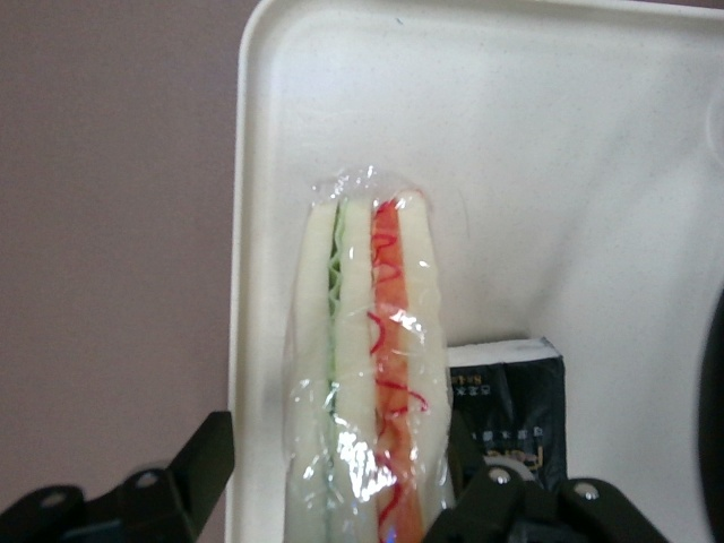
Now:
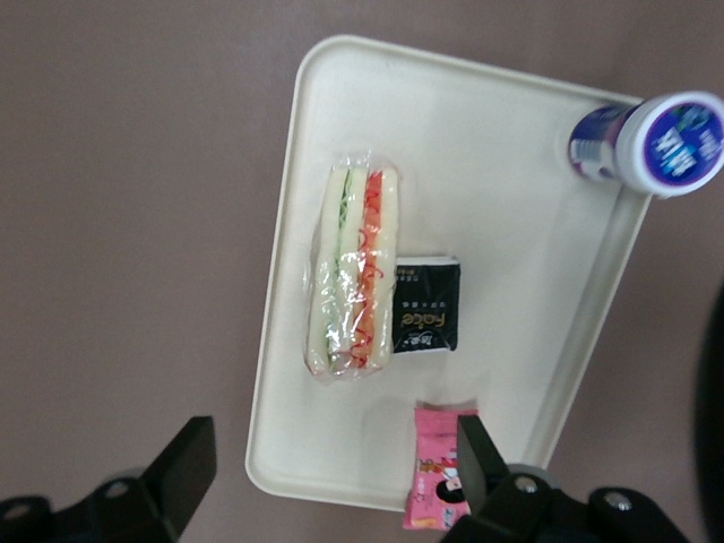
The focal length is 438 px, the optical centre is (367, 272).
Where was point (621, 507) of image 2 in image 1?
on the gripper
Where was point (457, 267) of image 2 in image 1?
[557, 362]
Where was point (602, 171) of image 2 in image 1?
out of view
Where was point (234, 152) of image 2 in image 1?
[154, 194]
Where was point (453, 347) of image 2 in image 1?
hidden
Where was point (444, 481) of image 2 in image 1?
out of view
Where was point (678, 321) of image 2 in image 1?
out of view
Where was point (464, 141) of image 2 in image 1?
[543, 139]
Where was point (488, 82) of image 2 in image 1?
[577, 30]
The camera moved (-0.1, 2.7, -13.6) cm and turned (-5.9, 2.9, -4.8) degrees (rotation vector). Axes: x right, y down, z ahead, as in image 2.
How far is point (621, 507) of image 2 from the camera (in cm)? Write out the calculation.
Match in image 1: it moves with the camera, so can't triangulate
Estimated depth ≈ 8.8 cm
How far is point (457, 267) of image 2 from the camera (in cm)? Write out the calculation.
Match in image 1: (557, 362)
Lens distortion: small
With the camera's turn undone = (557, 362) rotated by (5.9, -2.9, 4.8) degrees = (522, 329)
Parallax in x = 522 - 457 = 65 px
Pixels from centre = 522 - 367 = 155 px
Depth = (focal length · move right - pixels from centre · move ahead) / parallax = (438 · (-0.1) - 155 · (-13.6)) / 65 = (-43.8 - (-2108)) / 65 = 2064.2 / 65 = 31.8 cm
